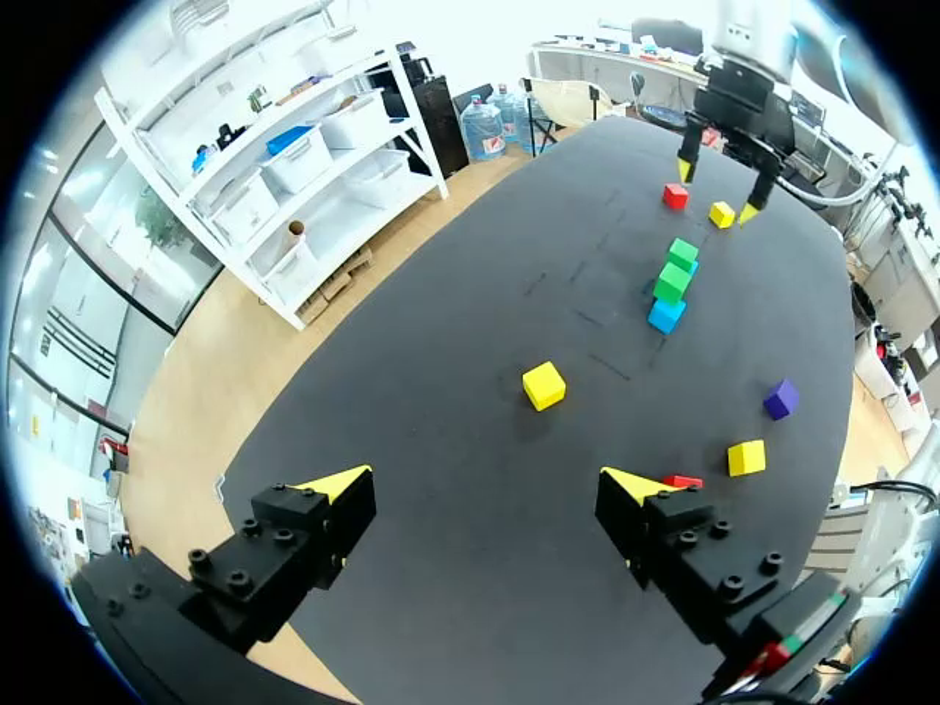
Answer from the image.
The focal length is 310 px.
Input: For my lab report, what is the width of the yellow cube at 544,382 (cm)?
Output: ~3 centimeters
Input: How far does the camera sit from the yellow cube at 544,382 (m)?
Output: ~0.28 meters
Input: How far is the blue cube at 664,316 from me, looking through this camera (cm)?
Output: ~29 centimeters
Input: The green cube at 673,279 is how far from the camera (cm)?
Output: ~26 centimeters
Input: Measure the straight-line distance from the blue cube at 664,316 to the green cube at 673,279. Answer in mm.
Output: ~42 millimeters
